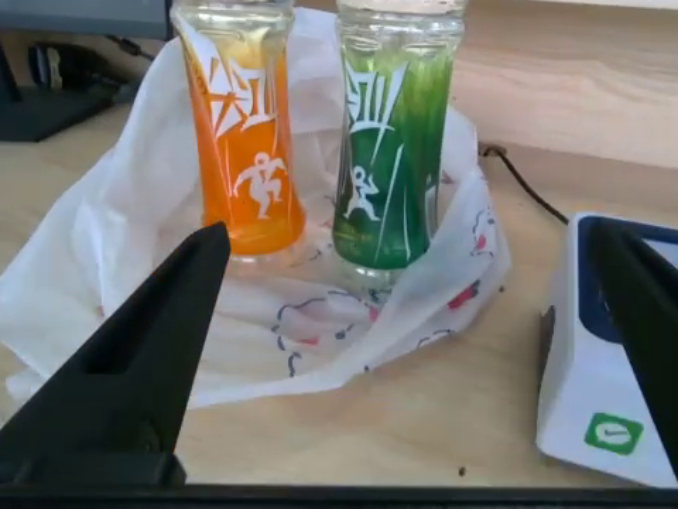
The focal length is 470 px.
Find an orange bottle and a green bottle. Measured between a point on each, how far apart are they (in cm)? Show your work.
Orange bottle: pixel (232, 33), depth ≈ 24.4 cm
Green bottle: pixel (399, 44), depth ≈ 24.2 cm
Offset in the image plane ≈ 8.8 cm
Depth offset = 24.4 - 24.2 = 0.2 cm
Total distance = sqrt(offset in the image plane^2 + depth offset^2) = sqrt(8.8^2 + 0.2^2) = 8.8 cm
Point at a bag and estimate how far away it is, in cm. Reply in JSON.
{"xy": [301, 334], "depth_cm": 25.6}
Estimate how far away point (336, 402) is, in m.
0.226
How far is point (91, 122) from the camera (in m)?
0.581
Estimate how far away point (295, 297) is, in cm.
28.8
